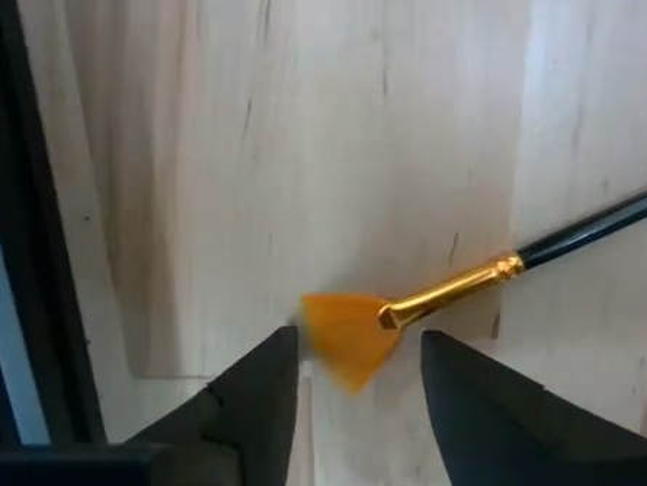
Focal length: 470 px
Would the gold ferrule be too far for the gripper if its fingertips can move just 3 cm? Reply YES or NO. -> NO.
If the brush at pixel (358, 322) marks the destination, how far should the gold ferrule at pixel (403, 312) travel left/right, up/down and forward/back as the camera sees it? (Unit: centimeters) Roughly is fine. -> 1 cm to the left, 0 cm down, 0 cm forward.
